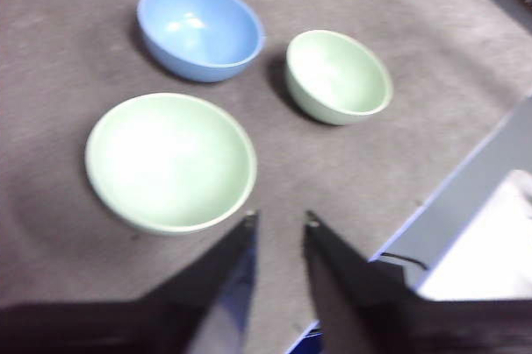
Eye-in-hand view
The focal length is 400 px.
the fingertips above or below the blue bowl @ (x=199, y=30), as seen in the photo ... below
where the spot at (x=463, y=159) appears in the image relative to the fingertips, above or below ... above
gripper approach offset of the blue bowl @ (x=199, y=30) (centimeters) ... 40
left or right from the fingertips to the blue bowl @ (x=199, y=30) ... left
